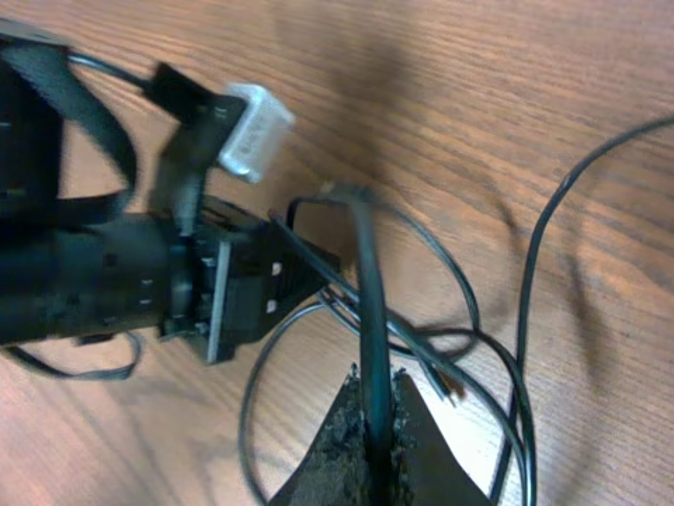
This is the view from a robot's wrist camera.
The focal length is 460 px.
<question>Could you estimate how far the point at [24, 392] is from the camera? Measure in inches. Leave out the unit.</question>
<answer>17.1</answer>
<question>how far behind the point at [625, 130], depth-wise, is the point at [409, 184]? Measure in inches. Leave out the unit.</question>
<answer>2.1</answer>
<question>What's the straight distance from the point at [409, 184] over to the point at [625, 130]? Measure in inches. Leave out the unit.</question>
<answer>5.1</answer>
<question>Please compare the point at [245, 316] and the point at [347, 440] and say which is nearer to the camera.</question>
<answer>point at [347, 440]</answer>
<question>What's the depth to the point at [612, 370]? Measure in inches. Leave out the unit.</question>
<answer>9.0</answer>
